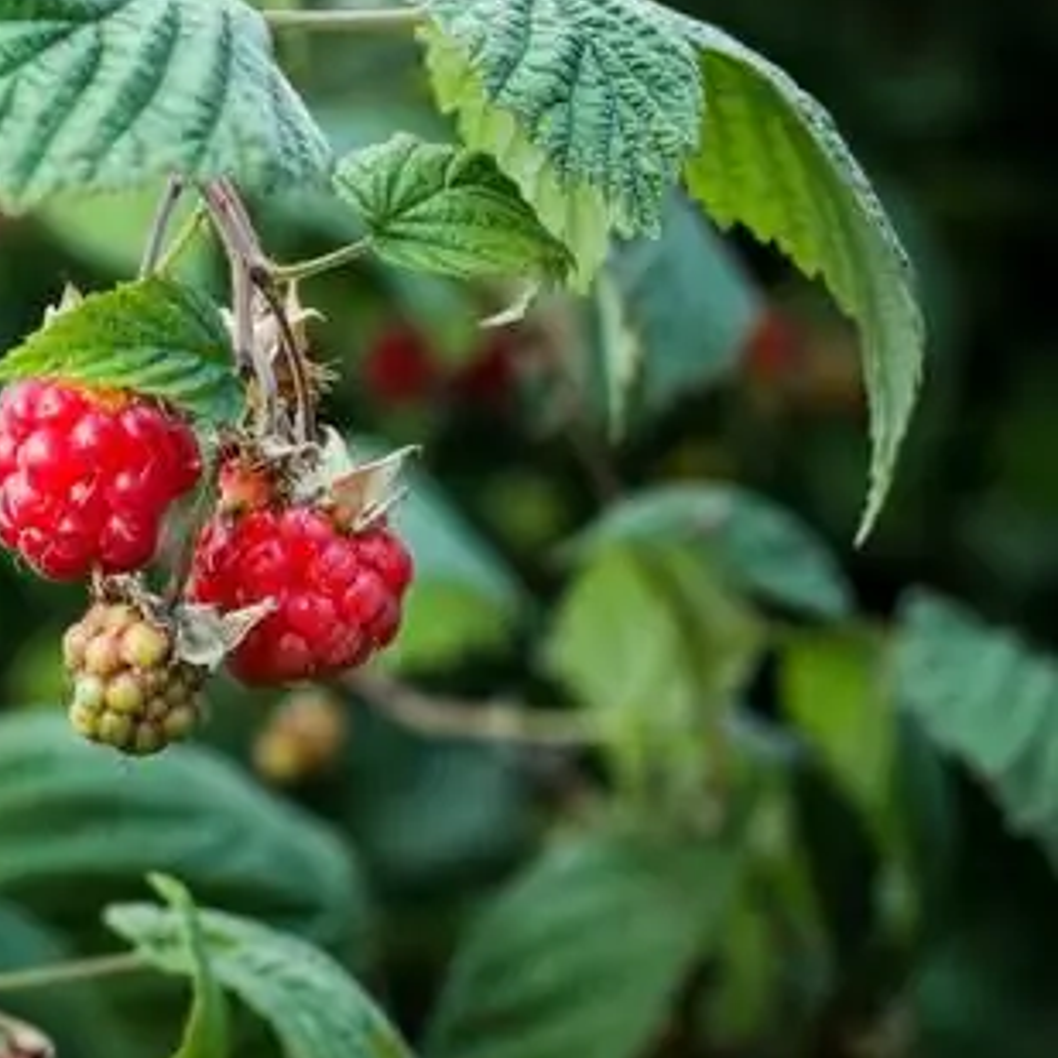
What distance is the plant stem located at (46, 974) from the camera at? 50.1 centimeters.
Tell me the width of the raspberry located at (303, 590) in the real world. 1.7 centimeters.
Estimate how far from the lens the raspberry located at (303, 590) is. 42.1 centimeters.
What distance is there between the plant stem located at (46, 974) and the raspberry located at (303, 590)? 9.2 centimeters.
